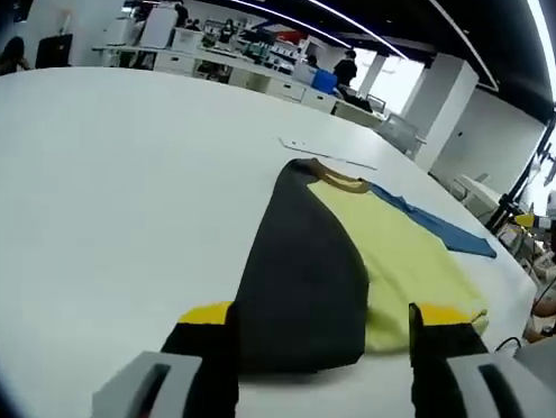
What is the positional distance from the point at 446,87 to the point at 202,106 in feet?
14.734

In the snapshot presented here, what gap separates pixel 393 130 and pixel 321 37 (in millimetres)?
4860

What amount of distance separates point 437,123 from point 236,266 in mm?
4566

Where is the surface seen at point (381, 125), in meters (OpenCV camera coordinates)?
(1.315, -1.104, 2.740)

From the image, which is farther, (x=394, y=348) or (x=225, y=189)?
(x=225, y=189)

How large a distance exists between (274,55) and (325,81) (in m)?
3.438

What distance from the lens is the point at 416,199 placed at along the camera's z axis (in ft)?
1.778

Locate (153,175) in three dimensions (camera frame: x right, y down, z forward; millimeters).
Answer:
(-165, -41, 278)

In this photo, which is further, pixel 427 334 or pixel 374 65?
pixel 374 65

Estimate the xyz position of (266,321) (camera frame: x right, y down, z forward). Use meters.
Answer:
(-0.011, 0.083, 0.162)

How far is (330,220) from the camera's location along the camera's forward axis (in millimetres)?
270

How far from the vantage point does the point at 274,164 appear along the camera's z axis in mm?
418

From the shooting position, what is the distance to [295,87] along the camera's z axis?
219.6 cm

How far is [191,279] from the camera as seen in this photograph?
187 mm

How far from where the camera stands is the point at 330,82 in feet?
7.783

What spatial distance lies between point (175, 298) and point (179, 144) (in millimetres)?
277

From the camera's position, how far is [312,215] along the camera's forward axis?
0.279 meters

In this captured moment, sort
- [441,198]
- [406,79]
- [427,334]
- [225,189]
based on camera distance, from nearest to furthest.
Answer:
1. [427,334]
2. [225,189]
3. [441,198]
4. [406,79]

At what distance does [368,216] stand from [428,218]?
0.683ft

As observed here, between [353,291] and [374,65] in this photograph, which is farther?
[374,65]

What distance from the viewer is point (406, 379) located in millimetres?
150

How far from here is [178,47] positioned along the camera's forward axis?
64.65 inches

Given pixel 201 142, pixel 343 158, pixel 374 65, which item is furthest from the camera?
pixel 374 65
